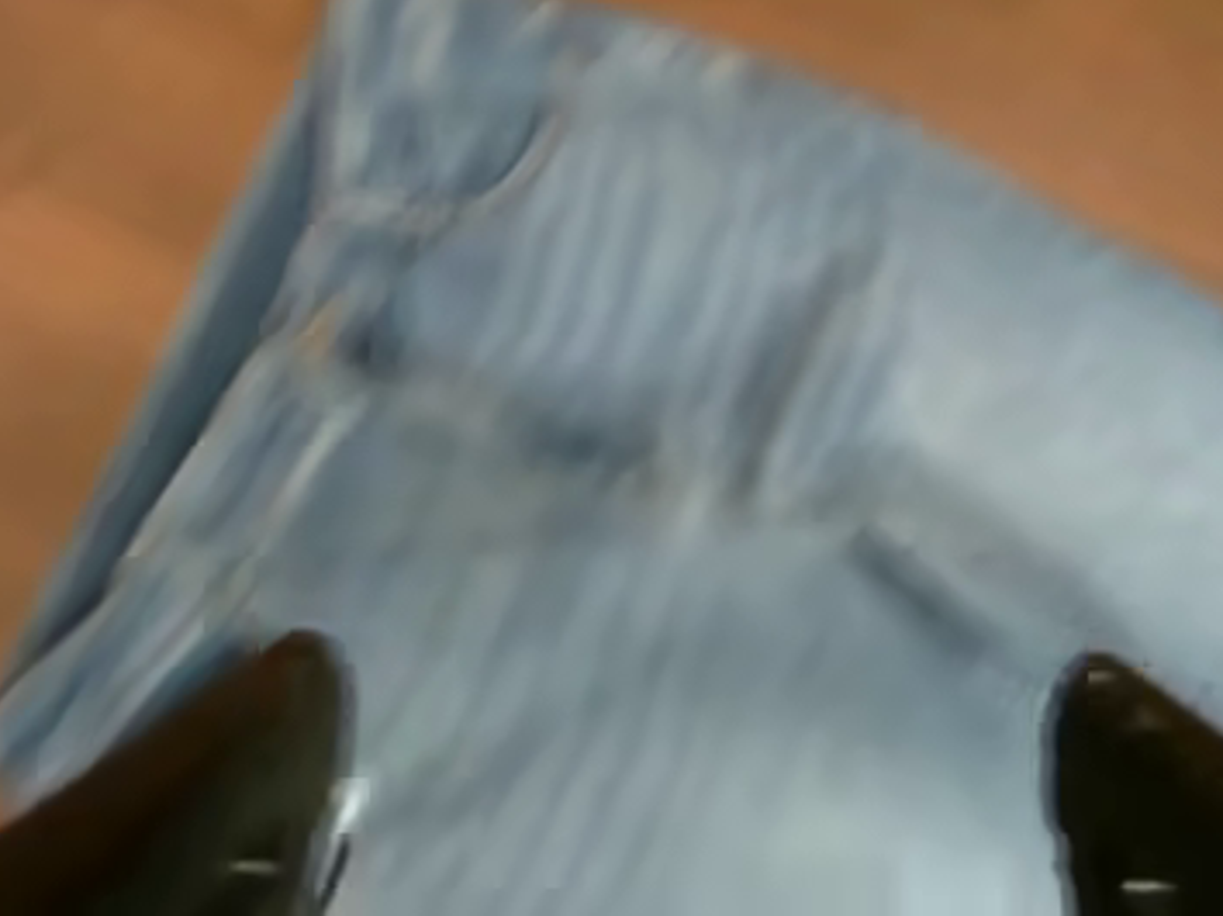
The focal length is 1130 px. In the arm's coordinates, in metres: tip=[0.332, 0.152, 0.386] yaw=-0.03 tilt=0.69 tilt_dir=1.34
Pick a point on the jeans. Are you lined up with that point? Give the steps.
Jeans: pixel (675, 416)
Spot straight below the gripper: (542, 570)
Error right in the picture ≈ 0.056 m
Error up in the picture ≈ 0.068 m
Picture right, in the arm's axes = (cos(yaw), sin(yaw)) = (cos(-0.03), sin(-0.03)) = (1.000, -0.030)
Picture up, in the arm's axes = (-sin(yaw), cos(yaw)) = (0.030, 1.000)
Move = error right × picture right + error up × picture up = 0.056 × (1.000, -0.030) + 0.068 × (0.030, 1.000) = (0.058, 0.066) m
Target = tip + move = (0.332, 0.152) + (0.058, 0.066) = (0.390, 0.218) m
Length of the move = √(0.058² + 0.066²) = 0.088 m
Lined up (within 0.02 m)? 0.088 ≥ 0.02, so no
